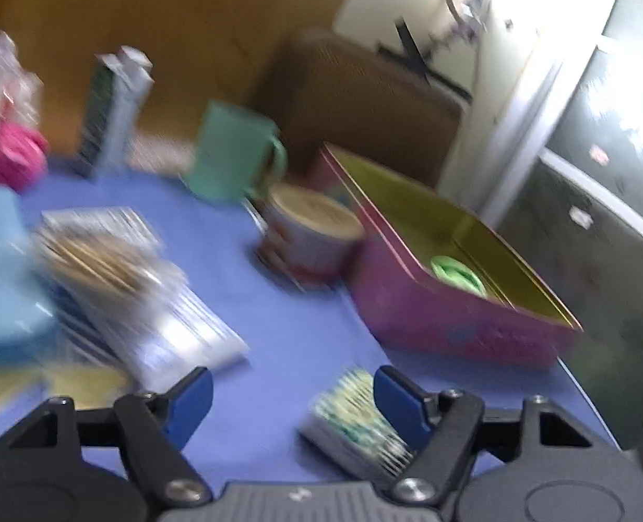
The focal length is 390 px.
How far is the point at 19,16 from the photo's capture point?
0.874ft

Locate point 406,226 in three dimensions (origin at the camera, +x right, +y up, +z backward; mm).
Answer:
(136, 55, -604)

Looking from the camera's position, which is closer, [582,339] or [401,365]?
[401,365]

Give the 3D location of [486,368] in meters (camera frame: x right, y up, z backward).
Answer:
(0.165, -0.105, -0.348)

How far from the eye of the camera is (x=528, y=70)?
63.6 centimetres

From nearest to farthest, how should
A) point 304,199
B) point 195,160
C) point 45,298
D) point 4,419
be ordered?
1. point 4,419
2. point 45,298
3. point 304,199
4. point 195,160

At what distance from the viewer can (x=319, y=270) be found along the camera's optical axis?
0.327 metres

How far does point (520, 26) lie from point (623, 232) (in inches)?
16.71

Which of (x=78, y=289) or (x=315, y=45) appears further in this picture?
(x=315, y=45)

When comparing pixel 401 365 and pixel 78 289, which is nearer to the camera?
pixel 78 289

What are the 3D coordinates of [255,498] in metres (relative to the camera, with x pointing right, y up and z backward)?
(-0.010, -0.038, -0.052)

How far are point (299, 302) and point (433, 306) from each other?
10.5 centimetres

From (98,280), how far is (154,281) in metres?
0.028

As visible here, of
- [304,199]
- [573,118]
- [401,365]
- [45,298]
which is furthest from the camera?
[573,118]

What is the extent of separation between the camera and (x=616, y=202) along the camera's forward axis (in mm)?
506

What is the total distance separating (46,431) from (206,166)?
36.0cm

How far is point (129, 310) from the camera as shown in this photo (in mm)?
166

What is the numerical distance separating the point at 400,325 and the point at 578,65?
66.4cm

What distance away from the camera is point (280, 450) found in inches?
7.10

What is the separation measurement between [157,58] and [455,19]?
1.318 feet

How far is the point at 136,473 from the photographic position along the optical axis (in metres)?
0.060

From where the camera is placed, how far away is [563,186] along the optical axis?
1.942 feet

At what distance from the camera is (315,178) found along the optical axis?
1.617 ft
